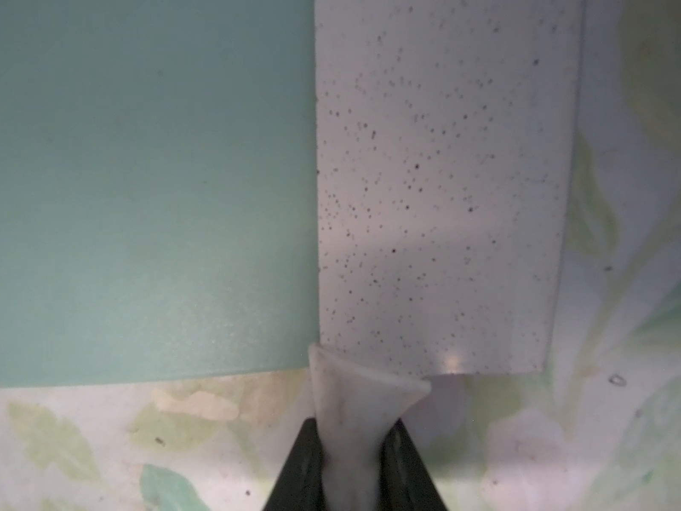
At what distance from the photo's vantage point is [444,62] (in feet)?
0.254

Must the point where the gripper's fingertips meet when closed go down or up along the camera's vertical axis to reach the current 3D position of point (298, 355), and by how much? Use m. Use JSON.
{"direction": "up", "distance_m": 0.022}

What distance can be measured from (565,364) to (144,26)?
156 millimetres

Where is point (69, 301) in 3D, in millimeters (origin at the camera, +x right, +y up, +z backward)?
(-85, -13, -90)

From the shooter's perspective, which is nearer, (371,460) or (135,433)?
(371,460)

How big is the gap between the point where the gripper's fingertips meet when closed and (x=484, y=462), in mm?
48

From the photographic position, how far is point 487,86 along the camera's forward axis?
0.255 feet

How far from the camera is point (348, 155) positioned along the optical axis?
0.263 feet

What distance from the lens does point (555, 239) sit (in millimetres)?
82

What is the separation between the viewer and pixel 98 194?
0.084m

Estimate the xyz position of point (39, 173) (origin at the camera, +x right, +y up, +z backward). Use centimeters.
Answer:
(-8.7, 2.2, -8.4)

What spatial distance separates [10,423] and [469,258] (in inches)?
6.39

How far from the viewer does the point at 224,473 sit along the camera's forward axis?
0.331ft

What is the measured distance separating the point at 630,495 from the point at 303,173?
0.155 meters

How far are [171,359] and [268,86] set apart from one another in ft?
0.275

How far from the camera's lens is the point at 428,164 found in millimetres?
81

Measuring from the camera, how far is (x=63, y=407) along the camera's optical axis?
0.097 meters

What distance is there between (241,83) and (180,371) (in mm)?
85

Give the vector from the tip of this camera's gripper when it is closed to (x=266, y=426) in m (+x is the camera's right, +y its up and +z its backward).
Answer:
(-0.030, -0.002, -0.003)

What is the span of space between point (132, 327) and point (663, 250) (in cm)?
16.6

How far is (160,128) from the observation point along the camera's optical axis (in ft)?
0.268

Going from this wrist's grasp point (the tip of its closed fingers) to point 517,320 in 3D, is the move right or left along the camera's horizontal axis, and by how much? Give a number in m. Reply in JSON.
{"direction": "right", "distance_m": 0.047}

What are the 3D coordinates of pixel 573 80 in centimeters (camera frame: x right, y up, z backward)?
(6.2, 4.4, -7.7)

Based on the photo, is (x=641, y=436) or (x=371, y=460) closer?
(x=371, y=460)

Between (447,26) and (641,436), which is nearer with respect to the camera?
(447,26)
